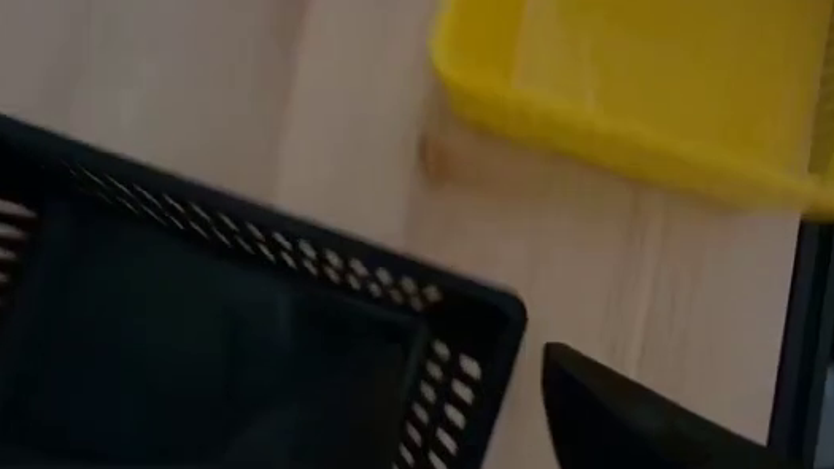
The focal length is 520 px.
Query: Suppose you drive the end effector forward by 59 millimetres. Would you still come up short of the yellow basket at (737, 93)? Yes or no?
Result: Yes
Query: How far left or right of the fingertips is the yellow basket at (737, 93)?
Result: 111 millimetres right
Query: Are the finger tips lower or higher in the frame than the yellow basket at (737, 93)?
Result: Lower
